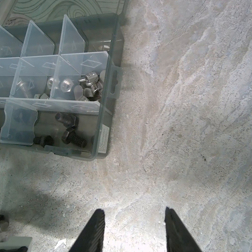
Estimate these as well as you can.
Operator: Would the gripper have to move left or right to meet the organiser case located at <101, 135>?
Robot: left
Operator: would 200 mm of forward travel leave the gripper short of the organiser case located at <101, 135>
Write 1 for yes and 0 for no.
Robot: 0
